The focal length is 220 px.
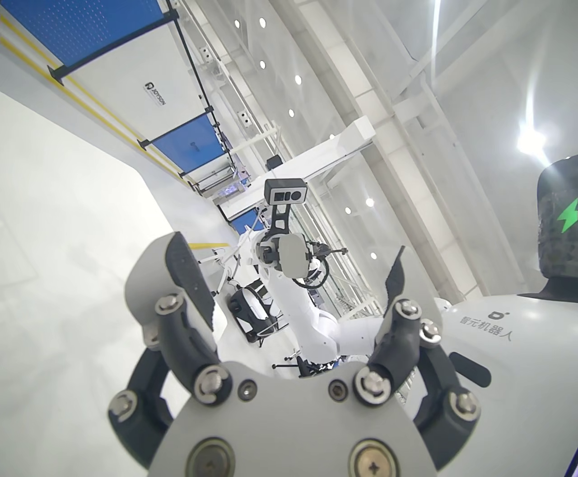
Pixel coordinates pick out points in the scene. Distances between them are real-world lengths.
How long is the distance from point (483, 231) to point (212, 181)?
505.1 cm

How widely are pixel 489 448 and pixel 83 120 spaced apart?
283.5 centimetres

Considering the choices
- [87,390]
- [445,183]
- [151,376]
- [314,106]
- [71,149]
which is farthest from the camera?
[314,106]

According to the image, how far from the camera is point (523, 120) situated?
6.868 ft

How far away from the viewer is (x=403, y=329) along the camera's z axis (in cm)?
7.2

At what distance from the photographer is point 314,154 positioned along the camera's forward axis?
4065mm

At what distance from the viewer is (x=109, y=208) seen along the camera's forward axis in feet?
1.44

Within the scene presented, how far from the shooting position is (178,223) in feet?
8.49

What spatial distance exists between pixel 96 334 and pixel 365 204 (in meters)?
5.26

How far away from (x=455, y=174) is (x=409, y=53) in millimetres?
1840

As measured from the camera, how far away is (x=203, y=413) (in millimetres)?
52

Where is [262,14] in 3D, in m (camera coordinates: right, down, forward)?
(-0.699, -4.741, 4.277)

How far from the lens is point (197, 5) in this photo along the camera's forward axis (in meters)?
4.35

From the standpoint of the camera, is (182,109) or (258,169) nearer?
(182,109)

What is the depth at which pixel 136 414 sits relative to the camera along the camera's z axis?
57 millimetres

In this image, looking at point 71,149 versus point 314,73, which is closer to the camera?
point 71,149

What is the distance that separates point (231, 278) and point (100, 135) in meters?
2.54

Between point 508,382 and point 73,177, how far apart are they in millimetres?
722

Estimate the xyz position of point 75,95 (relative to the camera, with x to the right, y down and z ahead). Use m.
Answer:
(-1.910, -1.244, 1.710)

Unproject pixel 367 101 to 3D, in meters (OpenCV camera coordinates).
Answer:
(1.227, -2.322, 3.585)

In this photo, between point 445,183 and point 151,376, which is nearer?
point 151,376

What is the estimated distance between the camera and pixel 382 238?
5.13m

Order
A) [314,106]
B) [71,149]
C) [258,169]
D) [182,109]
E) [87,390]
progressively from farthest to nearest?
1. [258,169]
2. [314,106]
3. [182,109]
4. [71,149]
5. [87,390]
